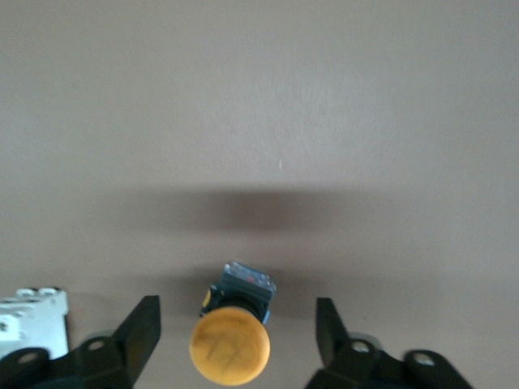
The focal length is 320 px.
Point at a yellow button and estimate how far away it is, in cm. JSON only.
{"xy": [229, 348], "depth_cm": 14.5}
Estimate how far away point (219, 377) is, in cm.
14.6
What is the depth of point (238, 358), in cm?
14.5
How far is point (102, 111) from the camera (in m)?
0.22
